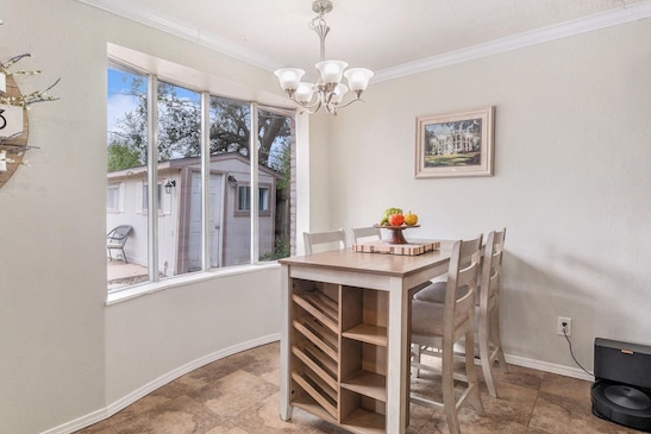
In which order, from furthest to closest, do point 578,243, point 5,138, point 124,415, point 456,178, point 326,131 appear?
point 326,131
point 456,178
point 578,243
point 124,415
point 5,138

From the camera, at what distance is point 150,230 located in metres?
2.63

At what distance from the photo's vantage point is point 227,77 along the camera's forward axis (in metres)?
2.84

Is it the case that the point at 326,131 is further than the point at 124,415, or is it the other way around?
the point at 326,131

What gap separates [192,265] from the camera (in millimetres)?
2942

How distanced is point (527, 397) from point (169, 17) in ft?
11.1

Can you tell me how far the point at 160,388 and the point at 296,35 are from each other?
2.66 meters

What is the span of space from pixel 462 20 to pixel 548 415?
2528mm

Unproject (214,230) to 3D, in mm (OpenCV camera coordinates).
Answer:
(-956, 110, 3125)

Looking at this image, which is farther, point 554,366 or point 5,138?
point 554,366

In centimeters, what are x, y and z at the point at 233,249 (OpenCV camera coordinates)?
(-83, 29, 328)

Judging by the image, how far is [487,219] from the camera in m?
2.89

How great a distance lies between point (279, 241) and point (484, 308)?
1997 millimetres

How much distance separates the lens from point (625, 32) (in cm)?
237

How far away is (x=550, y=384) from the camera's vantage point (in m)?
2.48

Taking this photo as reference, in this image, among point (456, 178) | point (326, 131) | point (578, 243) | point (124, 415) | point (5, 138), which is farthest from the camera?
point (326, 131)

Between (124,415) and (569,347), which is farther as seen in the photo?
(569,347)

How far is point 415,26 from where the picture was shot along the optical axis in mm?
2546

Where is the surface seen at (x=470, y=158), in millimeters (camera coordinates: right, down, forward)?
(1166, -471, 2932)

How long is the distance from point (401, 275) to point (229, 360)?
1.92 metres

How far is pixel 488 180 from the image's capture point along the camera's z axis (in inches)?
113

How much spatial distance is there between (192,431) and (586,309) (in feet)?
8.65

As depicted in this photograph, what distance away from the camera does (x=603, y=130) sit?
8.03ft
